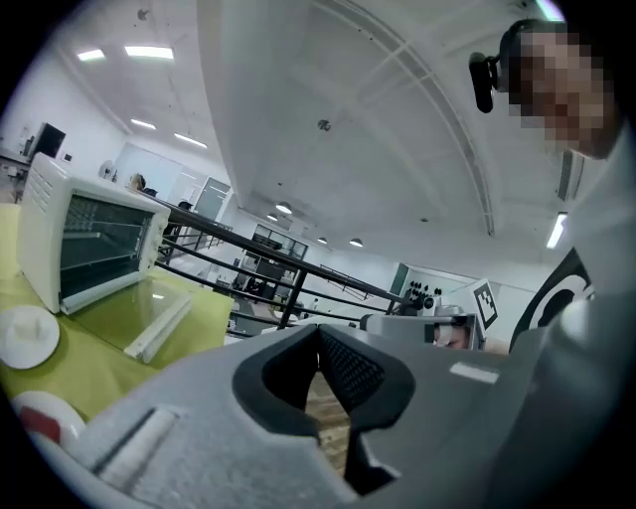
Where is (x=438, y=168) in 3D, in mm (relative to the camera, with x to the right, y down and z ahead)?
(2183, -1497, 2052)

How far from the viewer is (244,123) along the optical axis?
173.7 centimetres

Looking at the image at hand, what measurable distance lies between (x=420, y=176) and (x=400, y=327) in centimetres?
335.8

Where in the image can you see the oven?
(89, 239)

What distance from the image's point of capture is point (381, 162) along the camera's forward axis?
2548 millimetres

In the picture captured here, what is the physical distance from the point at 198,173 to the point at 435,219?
7.136 m

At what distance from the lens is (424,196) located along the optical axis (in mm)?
2765

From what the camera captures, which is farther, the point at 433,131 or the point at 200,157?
the point at 200,157

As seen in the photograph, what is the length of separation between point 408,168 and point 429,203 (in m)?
1.063

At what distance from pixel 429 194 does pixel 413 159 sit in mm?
938

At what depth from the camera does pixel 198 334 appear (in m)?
0.329

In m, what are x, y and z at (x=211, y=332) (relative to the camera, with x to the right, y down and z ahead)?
(-0.320, 0.245, 0.369)

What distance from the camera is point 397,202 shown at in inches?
130.90

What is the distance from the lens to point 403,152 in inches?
84.27

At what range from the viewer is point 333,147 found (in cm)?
263.3

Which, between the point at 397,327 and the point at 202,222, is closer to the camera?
the point at 397,327

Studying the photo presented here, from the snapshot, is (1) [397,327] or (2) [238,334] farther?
(2) [238,334]

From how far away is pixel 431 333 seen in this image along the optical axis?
120 mm
